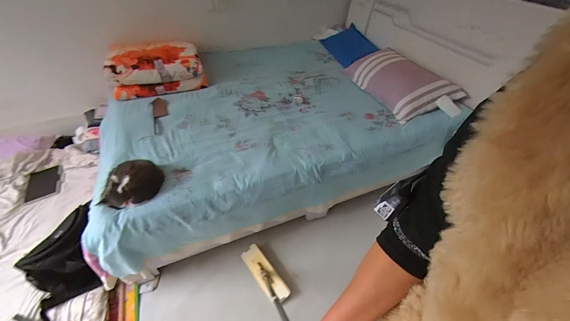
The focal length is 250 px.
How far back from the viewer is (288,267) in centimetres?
129.4

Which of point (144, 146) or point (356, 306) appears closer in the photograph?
point (356, 306)

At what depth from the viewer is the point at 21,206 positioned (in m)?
1.489

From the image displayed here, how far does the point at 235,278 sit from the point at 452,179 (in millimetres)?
1275

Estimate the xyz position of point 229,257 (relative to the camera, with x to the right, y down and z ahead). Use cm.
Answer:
(-29.3, 51.2, 131.2)

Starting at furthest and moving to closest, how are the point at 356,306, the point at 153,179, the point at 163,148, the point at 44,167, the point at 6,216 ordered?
the point at 44,167, the point at 6,216, the point at 163,148, the point at 153,179, the point at 356,306

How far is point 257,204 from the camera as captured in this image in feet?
3.730

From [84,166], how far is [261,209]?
1393 mm

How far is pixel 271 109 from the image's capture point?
1.540 meters

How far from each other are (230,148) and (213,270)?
63.2 centimetres

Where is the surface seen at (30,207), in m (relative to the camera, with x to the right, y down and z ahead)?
(-1.520, 0.282, 1.480)

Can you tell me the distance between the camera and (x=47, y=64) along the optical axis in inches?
63.32

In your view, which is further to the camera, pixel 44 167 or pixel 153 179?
pixel 44 167

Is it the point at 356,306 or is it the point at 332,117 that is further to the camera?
the point at 332,117

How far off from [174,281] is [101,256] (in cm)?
38.8

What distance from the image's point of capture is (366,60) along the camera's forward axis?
1.684 meters

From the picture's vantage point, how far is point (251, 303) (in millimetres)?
1214

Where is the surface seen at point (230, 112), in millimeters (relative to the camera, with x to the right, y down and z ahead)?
(-332, -293, 1518)

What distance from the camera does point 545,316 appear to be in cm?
14.3

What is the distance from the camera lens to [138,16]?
147.5 centimetres

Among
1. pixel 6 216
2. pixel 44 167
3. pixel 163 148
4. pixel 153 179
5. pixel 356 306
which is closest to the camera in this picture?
pixel 356 306

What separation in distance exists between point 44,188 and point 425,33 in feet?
8.295

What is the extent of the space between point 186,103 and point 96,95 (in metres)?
0.923
